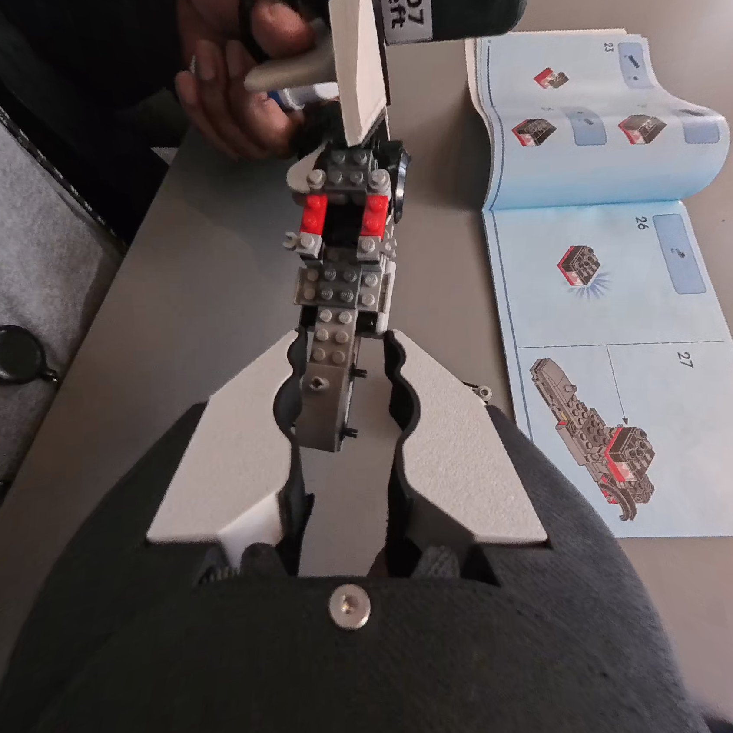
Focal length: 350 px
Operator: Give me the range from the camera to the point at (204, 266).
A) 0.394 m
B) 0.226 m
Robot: B
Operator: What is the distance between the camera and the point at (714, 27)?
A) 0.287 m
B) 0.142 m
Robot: A
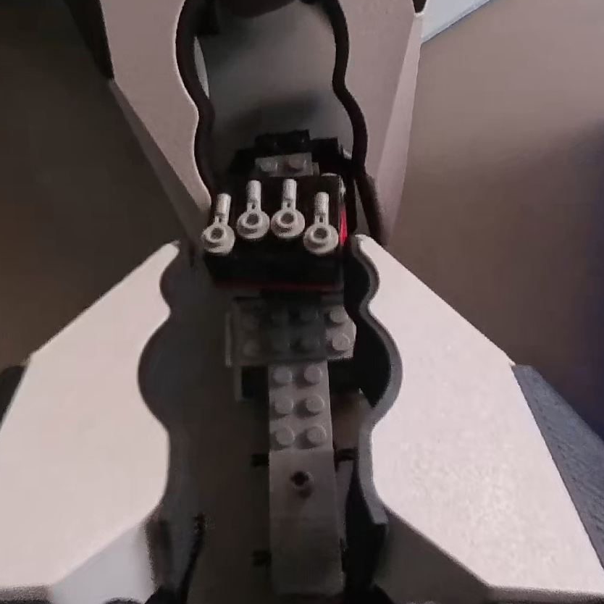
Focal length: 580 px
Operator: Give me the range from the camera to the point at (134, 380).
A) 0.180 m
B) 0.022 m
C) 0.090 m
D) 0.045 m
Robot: C
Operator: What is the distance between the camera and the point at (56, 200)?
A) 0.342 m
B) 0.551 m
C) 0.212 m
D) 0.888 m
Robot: C
